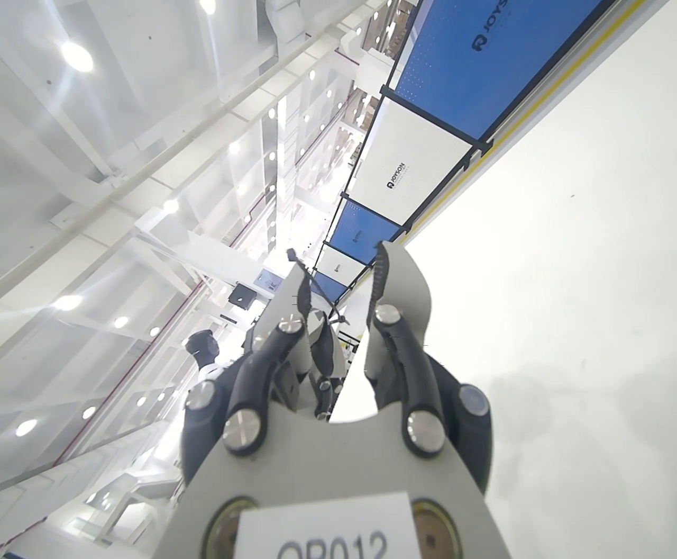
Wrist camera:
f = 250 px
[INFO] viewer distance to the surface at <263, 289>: 490.1 centimetres
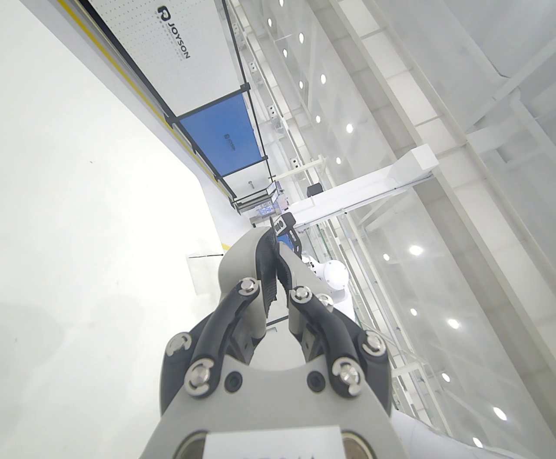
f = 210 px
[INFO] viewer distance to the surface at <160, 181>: 44.7 centimetres
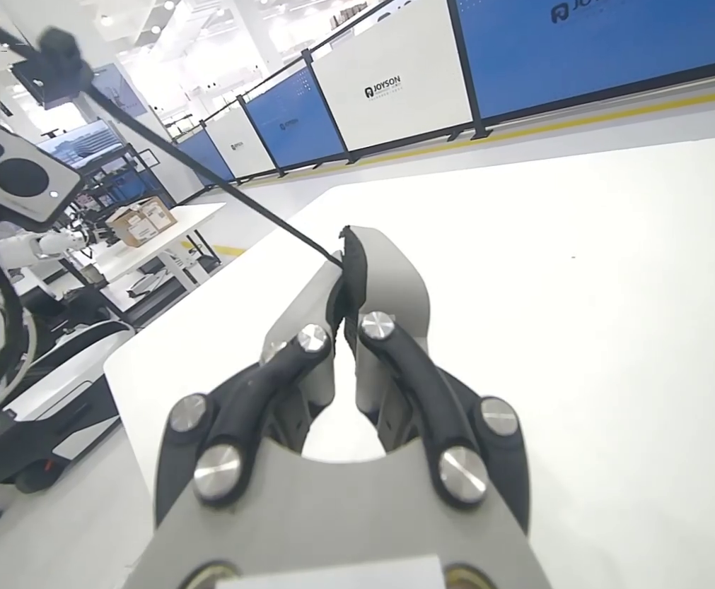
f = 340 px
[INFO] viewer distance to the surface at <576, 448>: 19.2 centimetres
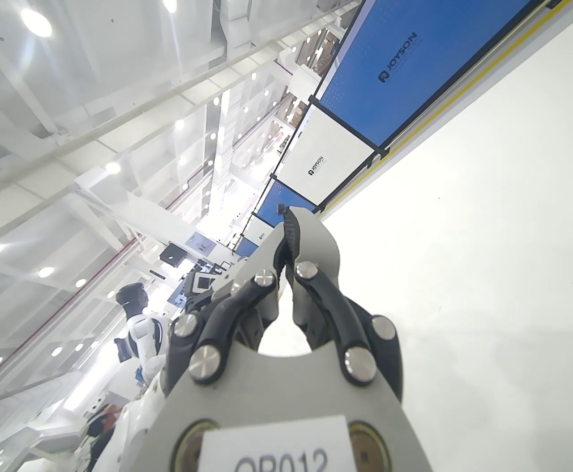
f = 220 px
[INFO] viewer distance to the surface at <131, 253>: 613.7 centimetres
